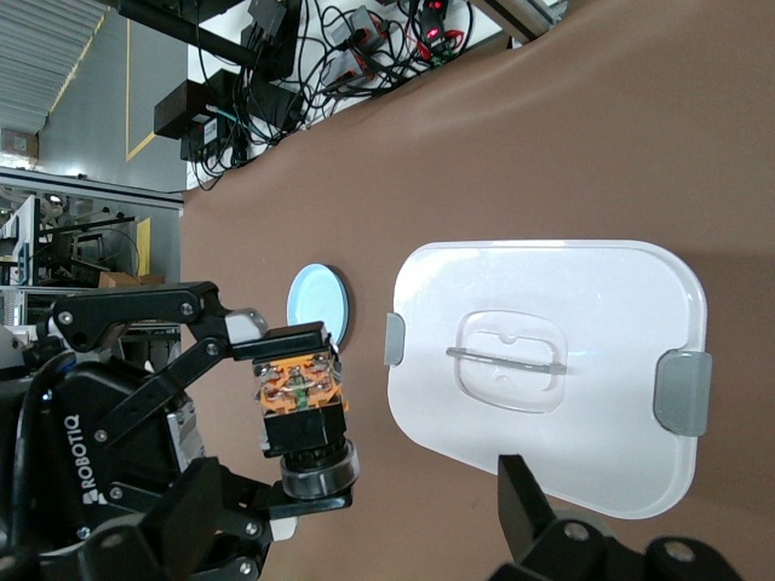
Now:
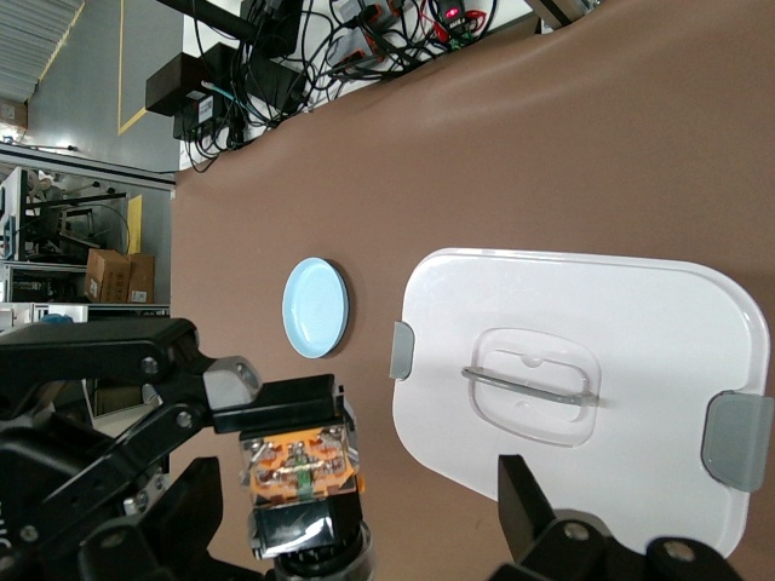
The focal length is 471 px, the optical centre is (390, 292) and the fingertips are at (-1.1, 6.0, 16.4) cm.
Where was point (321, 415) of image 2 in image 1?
[313, 345]
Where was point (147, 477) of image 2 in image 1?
[183, 399]
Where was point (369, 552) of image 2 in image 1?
[353, 460]
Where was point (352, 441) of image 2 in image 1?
[336, 367]
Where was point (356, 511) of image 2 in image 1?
[341, 422]
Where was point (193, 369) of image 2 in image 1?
[217, 314]
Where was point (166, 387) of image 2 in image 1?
[198, 328]
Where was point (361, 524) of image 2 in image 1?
[346, 439]
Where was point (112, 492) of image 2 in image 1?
[160, 403]
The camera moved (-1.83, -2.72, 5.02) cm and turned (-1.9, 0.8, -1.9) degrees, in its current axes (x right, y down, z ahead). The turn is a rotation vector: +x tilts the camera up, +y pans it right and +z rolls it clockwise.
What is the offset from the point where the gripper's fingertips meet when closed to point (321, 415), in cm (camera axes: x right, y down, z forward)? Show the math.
Match in image 1: (313, 345)
Lens distortion: small
Without the rotation = (313, 345) rotated by (1.9, -0.8, 1.9) degrees = (305, 327)
Parallax in y = 327 - 415 = -88 px
Pixels from centre = 327 - 292 = 35 px
Depth = (focal length * move down - pixels from centre * move ahead) / parallax = (471 * (-2.72) - 35 * 5.02) / (-88) = (-1281.12 - 175.7) / (-88) = -1456.82 / (-88) = 16.6 cm
Right of the camera = (x - centre x) * depth / focal length = (321 - 390) * 16.6 / 471 = -2.4 cm
Down from the camera = (y - centre y) * depth / focal length = (415 - 292) * 16.6 / 471 = 4.3 cm
From the fingertips = (right, down, depth) - fingertips = (-2.4, 4.3, 16.6) - (-1.1, 6.0, 16.4) = (-1.3, -1.7, 0.2) cm
Between the fingers? maybe
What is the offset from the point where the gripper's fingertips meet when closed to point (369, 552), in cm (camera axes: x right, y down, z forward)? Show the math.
Match in image 1: (353, 460)
Lens distortion: small
Without the rotation = (353, 460) rotated by (1.9, -0.8, 1.9) degrees = (342, 441)
Parallax in y = 441 - 552 = -111 px
Pixels from centre = 441 - 292 = 149 px
Depth = (focal length * move down - pixels from centre * move ahead) / parallax = (471 * (-2.72) - 149 * 5.02) / (-111) = (-1281.12 - 747.98) / (-111) = -2029.1 / (-111) = 18.3 cm
Right of the camera = (x - centre x) * depth / focal length = (369 - 390) * 18.3 / 471 = -0.8 cm
Down from the camera = (y - centre y) * depth / focal length = (552 - 292) * 18.3 / 471 = 10.1 cm
From the fingertips = (right, down, depth) - fingertips = (-0.8, 10.1, 18.3) - (-1.1, 6.0, 16.4) = (0.3, 4.1, 1.9) cm
Between the fingers? no
